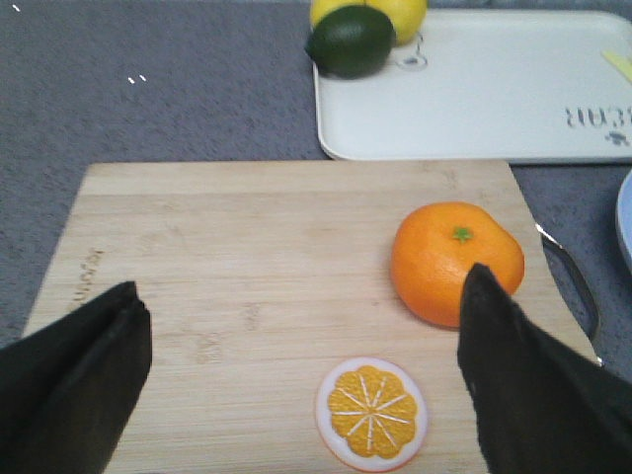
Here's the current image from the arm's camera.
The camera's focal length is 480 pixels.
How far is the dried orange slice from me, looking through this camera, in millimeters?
255 mm

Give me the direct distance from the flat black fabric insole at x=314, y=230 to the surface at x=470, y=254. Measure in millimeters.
I don't see any flat black fabric insole in this image.

